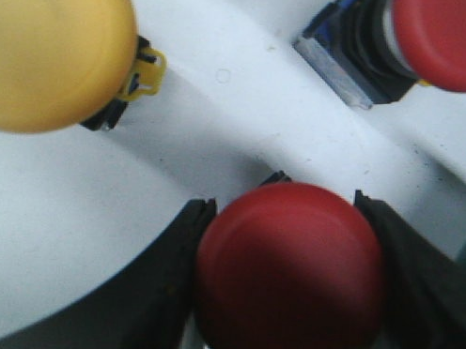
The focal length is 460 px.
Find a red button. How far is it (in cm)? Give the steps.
Position in the image: (289, 282)
Endpoints: (195, 275), (381, 275)
Span in the image = 381 − 195 = 186 px
Physical span ≈ 3.7 cm
Depth = focal length × physical span / span in the image = 460 × 3.7 / 186 = 9.2 cm
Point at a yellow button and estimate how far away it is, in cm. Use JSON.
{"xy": [52, 25], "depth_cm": 8.3}
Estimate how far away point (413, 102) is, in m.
0.186
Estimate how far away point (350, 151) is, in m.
0.179
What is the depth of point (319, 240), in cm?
9.1
